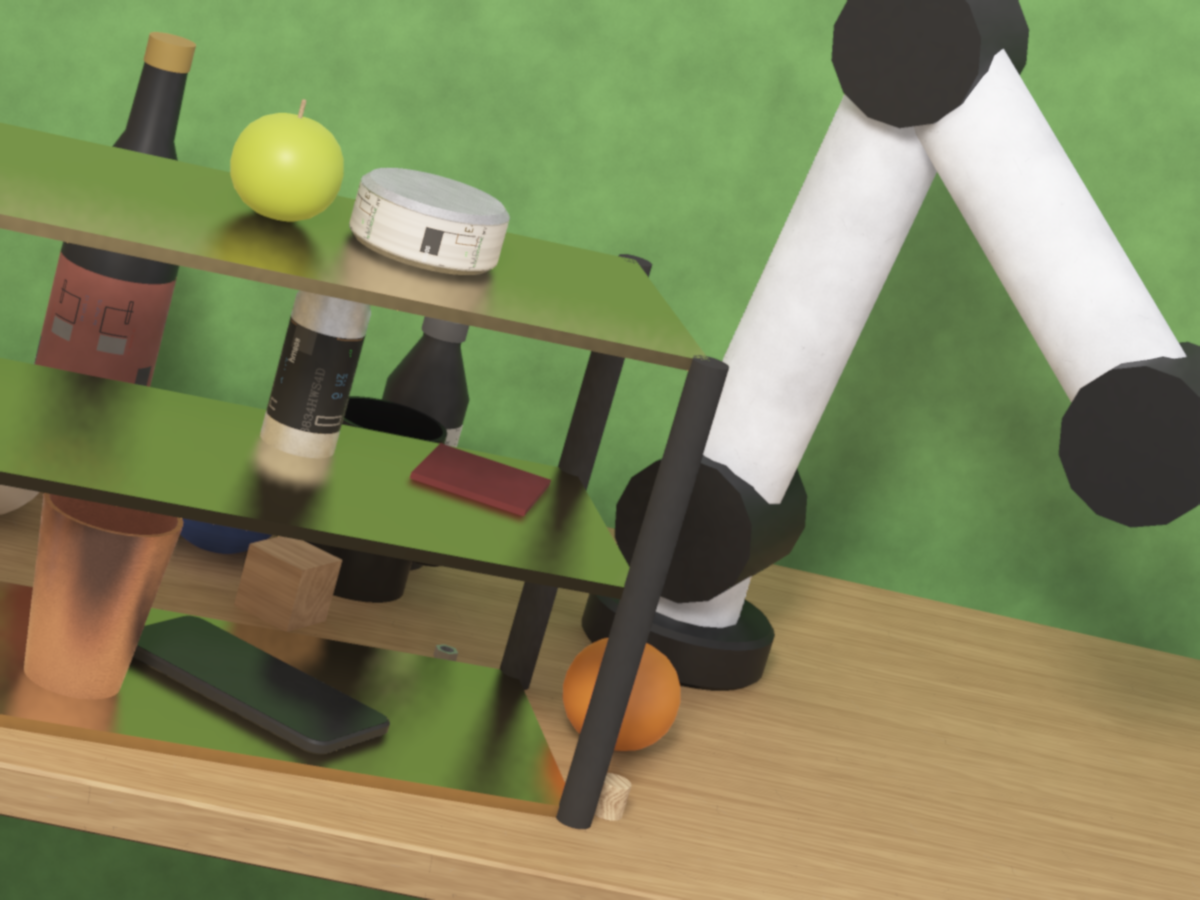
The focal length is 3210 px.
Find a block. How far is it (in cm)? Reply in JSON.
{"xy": [287, 583], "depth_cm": 196.1}
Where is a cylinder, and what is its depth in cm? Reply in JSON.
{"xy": [613, 797], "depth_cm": 182.6}
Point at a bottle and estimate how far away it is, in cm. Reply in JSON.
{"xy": [315, 375], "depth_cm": 181.6}
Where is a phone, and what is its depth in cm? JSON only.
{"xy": [257, 685], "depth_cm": 183.4}
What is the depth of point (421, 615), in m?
2.056
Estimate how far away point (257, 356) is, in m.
2.378
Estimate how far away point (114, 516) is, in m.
1.801
